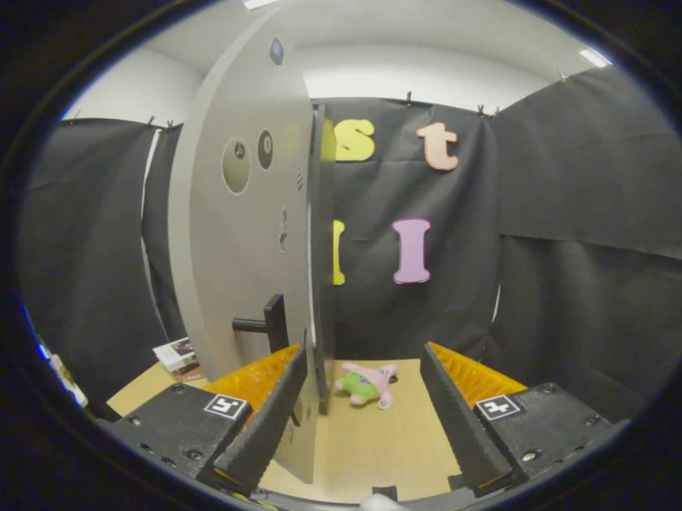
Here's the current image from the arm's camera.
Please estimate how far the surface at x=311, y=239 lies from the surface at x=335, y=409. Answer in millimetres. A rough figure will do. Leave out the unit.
612

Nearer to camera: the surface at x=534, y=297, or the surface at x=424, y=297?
surface at x=534, y=297

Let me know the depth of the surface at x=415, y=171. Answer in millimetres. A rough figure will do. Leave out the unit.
877

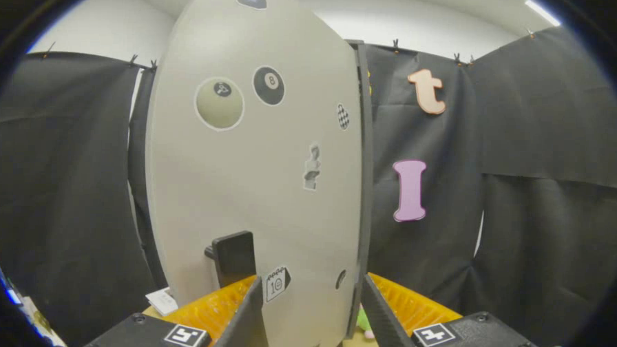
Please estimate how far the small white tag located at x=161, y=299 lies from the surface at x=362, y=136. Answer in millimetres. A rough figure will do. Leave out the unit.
875

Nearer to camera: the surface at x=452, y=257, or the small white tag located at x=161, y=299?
small white tag located at x=161, y=299

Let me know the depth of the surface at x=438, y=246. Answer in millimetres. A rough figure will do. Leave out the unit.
867

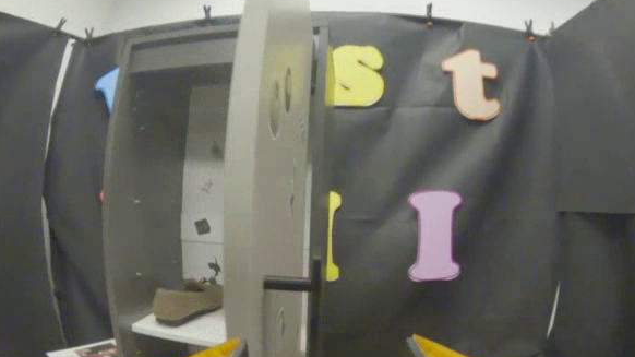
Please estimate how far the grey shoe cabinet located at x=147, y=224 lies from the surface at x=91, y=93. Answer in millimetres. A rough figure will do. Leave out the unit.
810

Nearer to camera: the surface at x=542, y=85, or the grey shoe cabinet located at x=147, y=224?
grey shoe cabinet located at x=147, y=224

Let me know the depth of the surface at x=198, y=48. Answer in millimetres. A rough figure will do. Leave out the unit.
573

